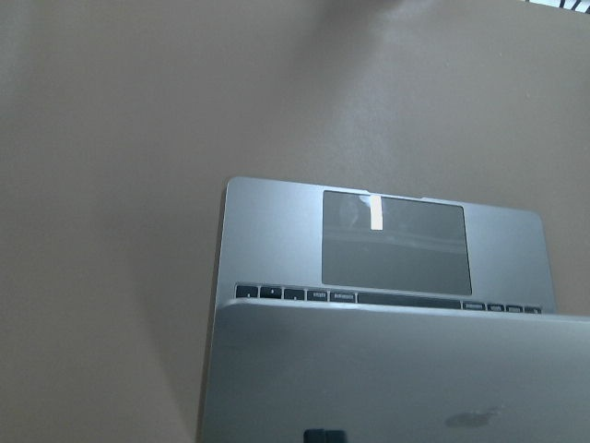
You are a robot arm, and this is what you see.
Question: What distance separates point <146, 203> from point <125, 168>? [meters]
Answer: 0.036 m

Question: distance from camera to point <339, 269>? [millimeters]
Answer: Close to 362 mm.

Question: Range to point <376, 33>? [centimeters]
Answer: That's 46.7 cm.

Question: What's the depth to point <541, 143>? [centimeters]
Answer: It's about 46.4 cm away.

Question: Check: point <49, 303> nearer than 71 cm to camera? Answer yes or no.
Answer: Yes

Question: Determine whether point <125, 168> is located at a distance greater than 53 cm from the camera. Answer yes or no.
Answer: No

